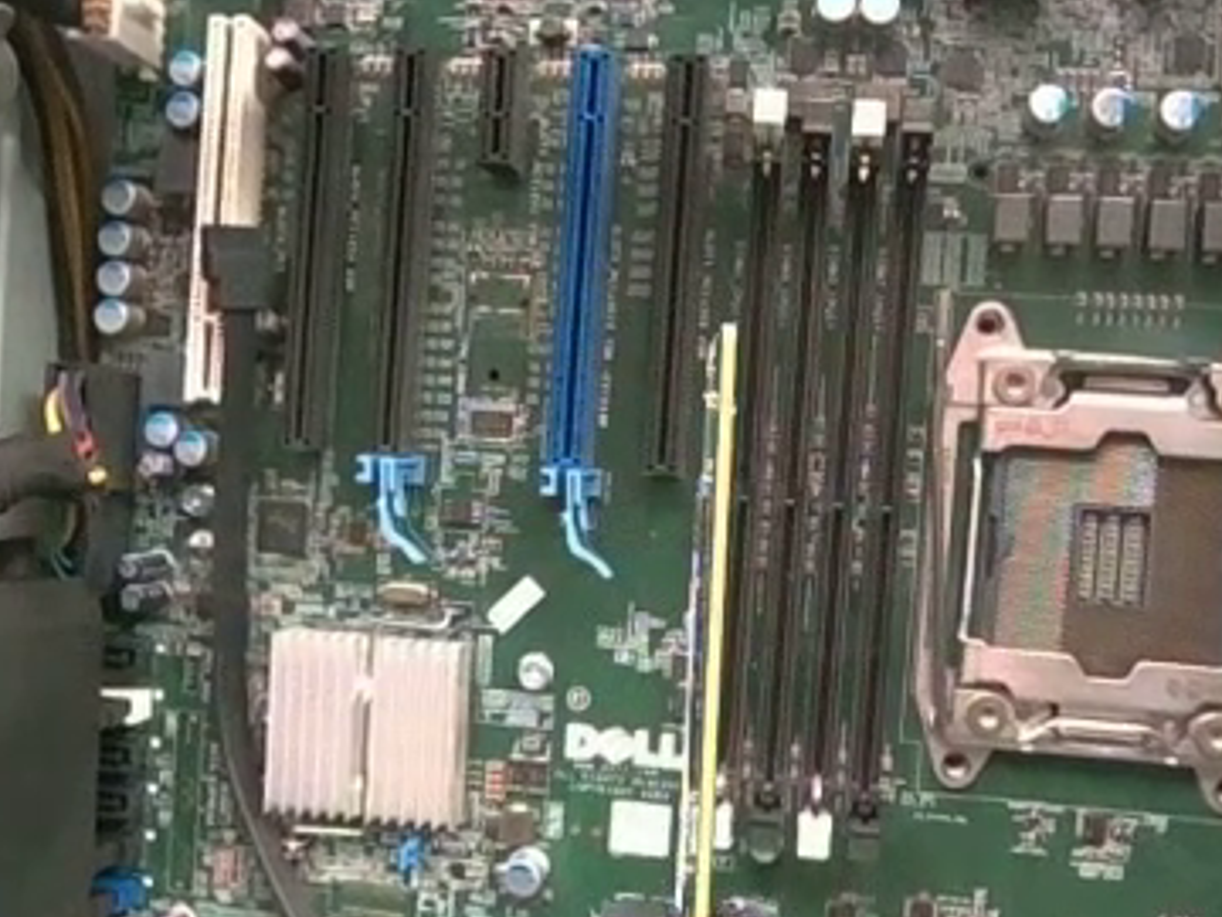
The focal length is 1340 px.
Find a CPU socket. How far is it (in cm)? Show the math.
Position in the image: (1118, 500)
Edge pixels: (1098, 760), (1127, 357)
Size in pixels = sqrt((1127 - 1098)^2 + (760 - 357)^2) = 404 px
Real size: about 8.4 cm
Depth = focal length * real size / size in pixels = 1340 * 8.4 / 404 = 27.9 cm
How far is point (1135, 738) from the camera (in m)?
0.28
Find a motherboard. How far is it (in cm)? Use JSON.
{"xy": [846, 480], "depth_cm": 28.7}
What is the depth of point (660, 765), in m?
0.30
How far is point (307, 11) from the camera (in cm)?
30.5
